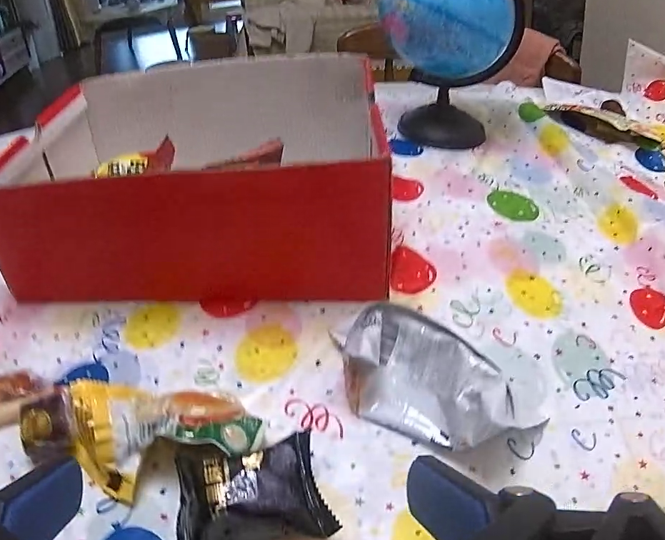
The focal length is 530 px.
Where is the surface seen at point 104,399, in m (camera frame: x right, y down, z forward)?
(-0.113, 0.063, 0.242)

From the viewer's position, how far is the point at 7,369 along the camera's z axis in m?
0.306

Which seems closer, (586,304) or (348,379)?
(348,379)

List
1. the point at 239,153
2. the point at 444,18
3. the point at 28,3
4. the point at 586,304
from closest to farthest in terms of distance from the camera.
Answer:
the point at 586,304
the point at 444,18
the point at 239,153
the point at 28,3

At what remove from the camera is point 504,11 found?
1.463ft

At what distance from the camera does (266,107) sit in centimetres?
47.5

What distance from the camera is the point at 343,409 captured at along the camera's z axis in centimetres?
28.4

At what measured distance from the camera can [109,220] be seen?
0.306 metres

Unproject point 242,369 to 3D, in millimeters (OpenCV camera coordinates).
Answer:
(-53, 58, 307)

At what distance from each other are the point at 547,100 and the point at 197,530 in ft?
2.191

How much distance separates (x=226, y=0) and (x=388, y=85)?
4220mm

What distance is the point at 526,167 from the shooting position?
50.2 cm

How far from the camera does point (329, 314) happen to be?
1.125 ft

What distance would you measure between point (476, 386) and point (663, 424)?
5.37 inches

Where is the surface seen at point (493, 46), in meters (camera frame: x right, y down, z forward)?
(0.159, -0.215, 0.465)

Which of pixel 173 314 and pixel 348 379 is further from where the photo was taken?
pixel 173 314

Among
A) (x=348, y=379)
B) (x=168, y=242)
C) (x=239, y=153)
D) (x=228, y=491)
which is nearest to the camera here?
(x=228, y=491)

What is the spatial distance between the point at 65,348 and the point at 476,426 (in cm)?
26.2

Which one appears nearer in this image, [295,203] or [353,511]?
[353,511]

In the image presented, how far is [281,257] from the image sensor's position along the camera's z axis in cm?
32.6

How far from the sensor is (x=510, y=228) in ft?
1.374

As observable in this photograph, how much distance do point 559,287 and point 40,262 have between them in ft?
1.208

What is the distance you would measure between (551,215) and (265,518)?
0.352 metres
